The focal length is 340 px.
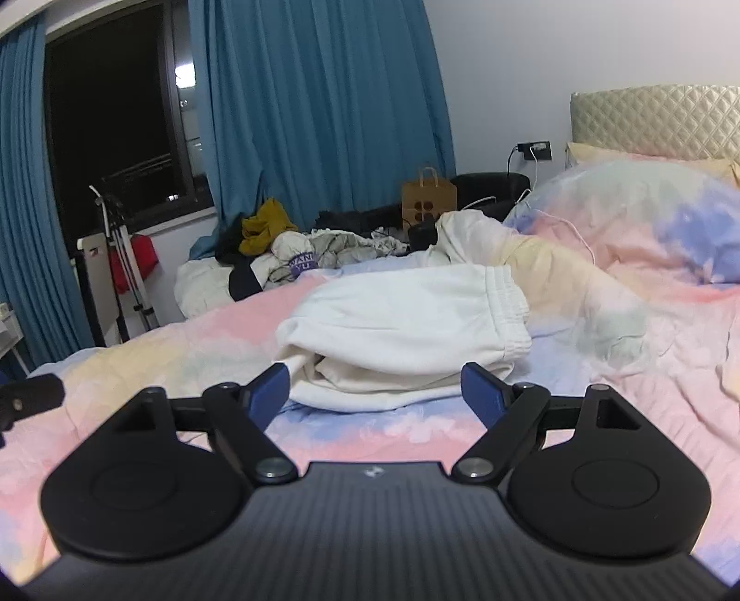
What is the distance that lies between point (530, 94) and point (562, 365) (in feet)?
5.054

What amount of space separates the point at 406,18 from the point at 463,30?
37.7 cm

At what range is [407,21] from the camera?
5.410 feet

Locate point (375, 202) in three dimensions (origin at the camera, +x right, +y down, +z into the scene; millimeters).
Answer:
(-16, -508, 1927)

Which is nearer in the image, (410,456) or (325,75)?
(410,456)

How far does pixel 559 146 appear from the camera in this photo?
139.7 centimetres

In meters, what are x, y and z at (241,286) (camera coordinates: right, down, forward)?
(-0.506, -0.017, 1.207)

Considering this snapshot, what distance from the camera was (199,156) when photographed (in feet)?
5.487

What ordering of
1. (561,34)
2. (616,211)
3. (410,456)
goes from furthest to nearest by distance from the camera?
1. (561,34)
2. (616,211)
3. (410,456)

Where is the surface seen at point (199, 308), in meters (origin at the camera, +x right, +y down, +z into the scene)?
(-0.650, 0.062, 1.140)

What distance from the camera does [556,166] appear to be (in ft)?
4.787

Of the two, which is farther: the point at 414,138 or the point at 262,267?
the point at 414,138

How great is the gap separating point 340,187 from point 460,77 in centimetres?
99.1

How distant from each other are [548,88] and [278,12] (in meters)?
1.460

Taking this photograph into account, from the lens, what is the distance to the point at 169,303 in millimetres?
1639

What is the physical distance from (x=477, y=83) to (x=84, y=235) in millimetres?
2437

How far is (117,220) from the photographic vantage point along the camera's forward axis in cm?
120.8

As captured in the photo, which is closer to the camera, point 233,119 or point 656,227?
point 656,227

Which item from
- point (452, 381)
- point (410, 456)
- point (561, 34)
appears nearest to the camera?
point (410, 456)

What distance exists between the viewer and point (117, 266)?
1.287 meters

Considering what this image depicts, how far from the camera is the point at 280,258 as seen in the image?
1.279 m

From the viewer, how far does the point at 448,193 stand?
1.678 metres

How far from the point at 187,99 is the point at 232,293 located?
1290 mm
